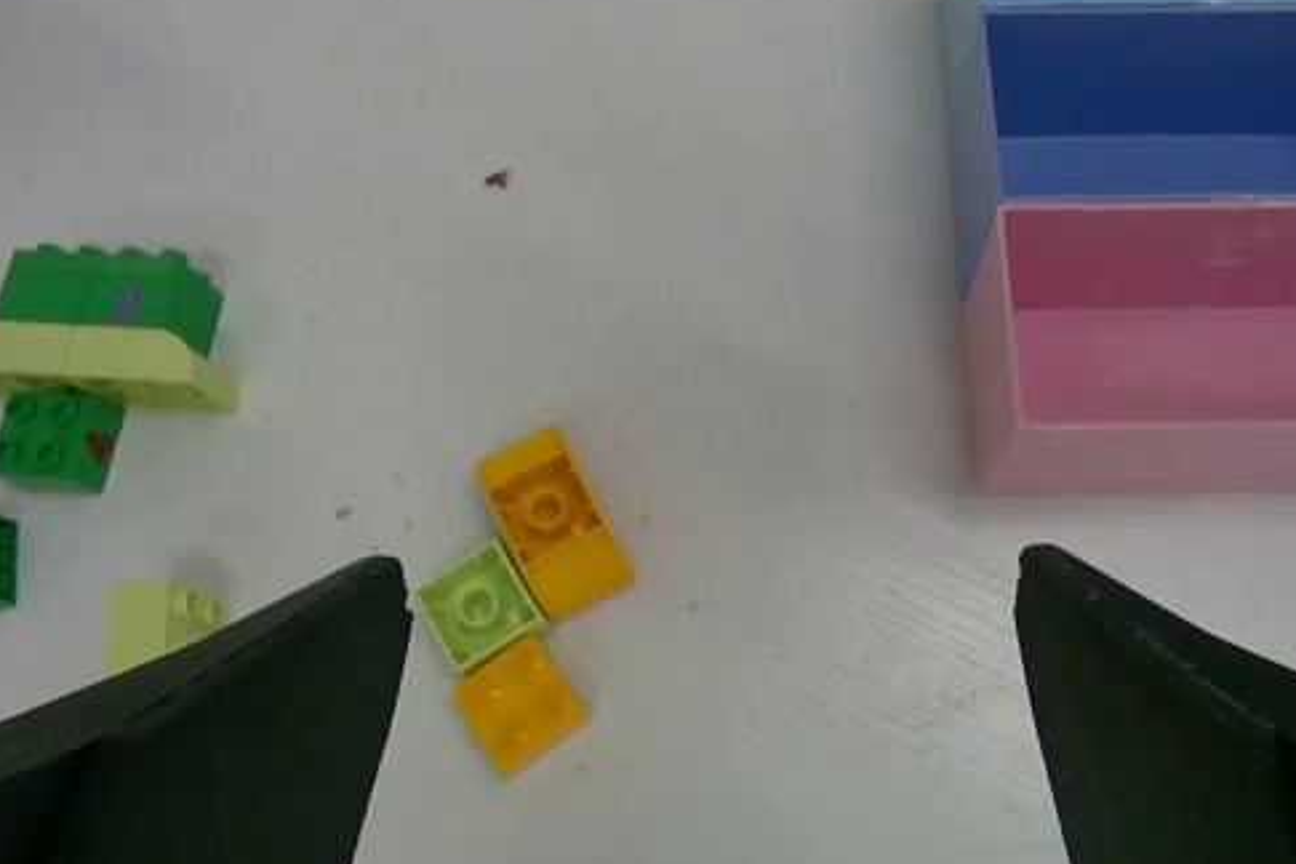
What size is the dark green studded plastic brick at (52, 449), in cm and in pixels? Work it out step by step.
Real size ≈ 3.4 cm
Opposite edges: (43, 486), (68, 393)
Size in pixels = √((68 - 43)² + (486 - 393)²) = 96 px
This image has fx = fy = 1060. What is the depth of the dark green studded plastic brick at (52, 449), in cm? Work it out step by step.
Depth = focal length · real size / size in pixels = 1060 · 3.4 / 96 = 37.5 cm
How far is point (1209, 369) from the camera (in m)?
0.38
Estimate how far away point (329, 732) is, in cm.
12.1
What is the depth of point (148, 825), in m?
0.09
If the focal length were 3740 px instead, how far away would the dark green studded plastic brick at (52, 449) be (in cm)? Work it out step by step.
Depth = focal length · real size / size in pixels = 3740 · 3.4 / 96 = 132.5 cm
